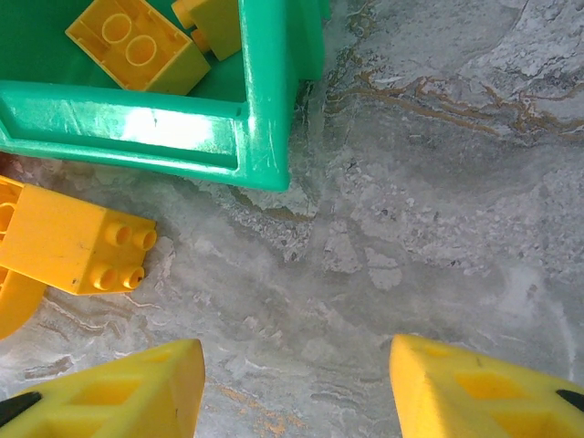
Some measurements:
### To get the orange-yellow brick at (x=74, y=245) to the green bin at (x=224, y=132), which way does it have to go in the frame: down or up?
up

### Is the straight-line distance between the gripper's fingertips and the yellow lego at (x=147, y=55) at most 9cm?
no

### To bring the orange-yellow brick at (x=74, y=245) to the green bin at (x=224, y=132), is the motion to the right or to the left in the image?
right

